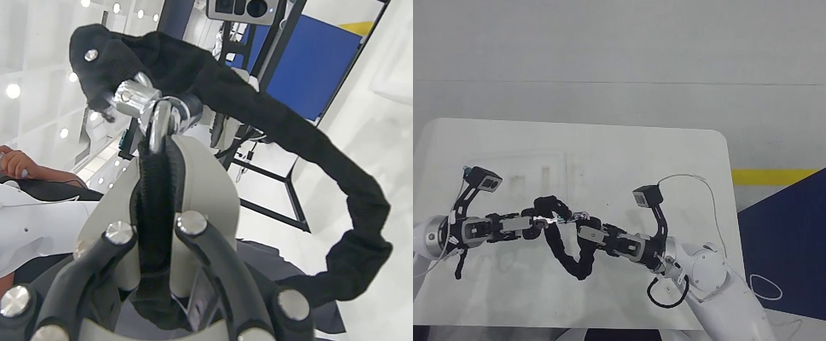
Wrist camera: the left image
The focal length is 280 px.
How much further away from here is the spot at pixel 357,129 than the silver lock cylinder near 136,93 (cm)? Roughly is fine. Answer: 39 cm
Give me the range from the camera to the spot at pixel 134,83. (Unit: cm) Roughly is fine. Answer: 12 cm
Depth order question: does the spot at pixel 319,83 come after the spot at pixel 39,56 going away from the camera? Return a boolean. Answer: false
